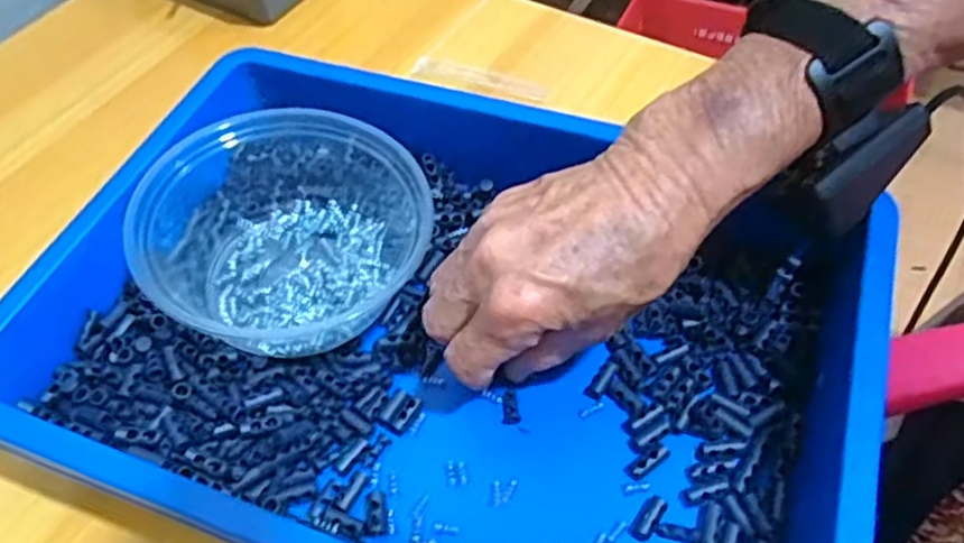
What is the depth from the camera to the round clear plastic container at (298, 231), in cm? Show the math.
Edge pixels: (123, 231), (432, 231)
Real size across the line of sight ≈ 16.2 cm
Apparent size = 432 − 123 = 309 px
Focal length ≈ 730 px
Distance from the camera = focal length × real size / apparent size = 730 × 16.2 / 309 = 38.3 cm
